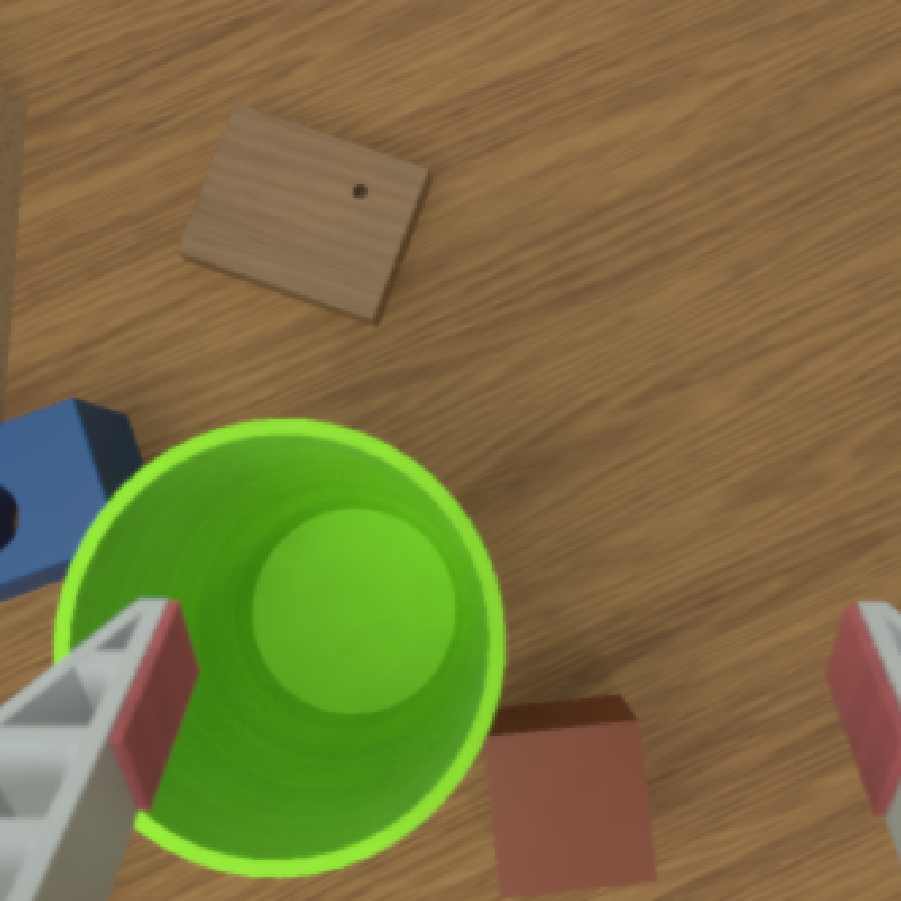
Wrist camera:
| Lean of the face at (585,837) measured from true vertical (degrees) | 90 |
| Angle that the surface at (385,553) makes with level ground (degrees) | 0 |
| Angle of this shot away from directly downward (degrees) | 7 |
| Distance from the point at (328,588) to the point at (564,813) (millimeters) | 97 |
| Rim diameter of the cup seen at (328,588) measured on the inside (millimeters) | 88 |
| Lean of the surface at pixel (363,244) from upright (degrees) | 90 |
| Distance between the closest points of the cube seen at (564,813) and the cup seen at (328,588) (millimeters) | 8 |
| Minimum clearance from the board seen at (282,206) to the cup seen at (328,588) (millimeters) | 53 |
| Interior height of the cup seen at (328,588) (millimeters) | 91 |
